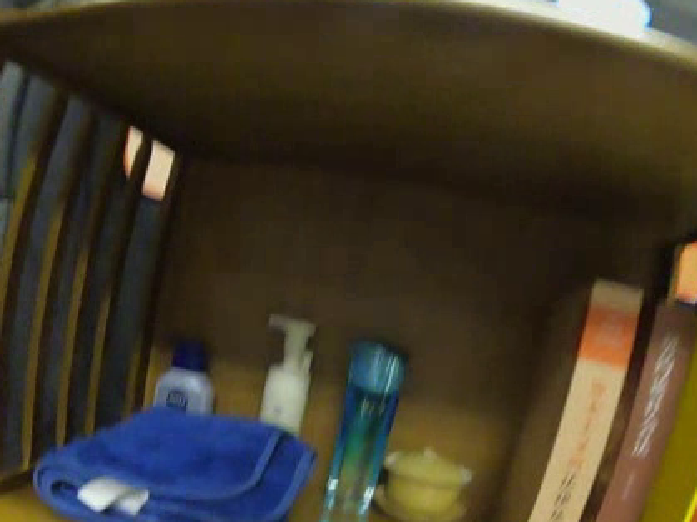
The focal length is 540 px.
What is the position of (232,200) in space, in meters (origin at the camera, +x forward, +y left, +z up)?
(0.604, 0.128, 0.082)

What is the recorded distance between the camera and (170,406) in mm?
528

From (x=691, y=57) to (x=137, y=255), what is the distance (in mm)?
527

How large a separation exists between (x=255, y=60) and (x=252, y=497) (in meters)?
0.344

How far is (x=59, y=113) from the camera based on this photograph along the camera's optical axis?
0.369 m

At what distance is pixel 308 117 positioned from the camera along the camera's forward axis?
43.9cm

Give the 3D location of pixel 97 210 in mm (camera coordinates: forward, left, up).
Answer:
(445, 217, 61)

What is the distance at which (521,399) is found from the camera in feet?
1.749

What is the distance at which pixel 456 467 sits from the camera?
0.477 metres

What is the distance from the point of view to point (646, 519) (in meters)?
0.324

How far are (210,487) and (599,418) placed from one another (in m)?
0.288

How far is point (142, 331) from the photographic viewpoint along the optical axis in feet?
1.864

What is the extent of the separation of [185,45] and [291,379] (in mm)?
368

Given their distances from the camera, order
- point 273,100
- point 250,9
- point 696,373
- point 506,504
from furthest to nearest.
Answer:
1. point 506,504
2. point 273,100
3. point 696,373
4. point 250,9

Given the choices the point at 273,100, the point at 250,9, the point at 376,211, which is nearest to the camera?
the point at 250,9

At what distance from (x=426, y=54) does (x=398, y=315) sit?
1.098 feet

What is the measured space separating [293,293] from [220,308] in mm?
84

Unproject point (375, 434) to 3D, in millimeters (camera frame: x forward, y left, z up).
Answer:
(485, -26, -185)

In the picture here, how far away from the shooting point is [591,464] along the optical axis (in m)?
0.348

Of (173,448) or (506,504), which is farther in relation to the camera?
(506,504)

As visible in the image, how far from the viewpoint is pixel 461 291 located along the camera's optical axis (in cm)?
55.9

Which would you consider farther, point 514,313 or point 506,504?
point 514,313

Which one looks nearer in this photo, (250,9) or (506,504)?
(250,9)
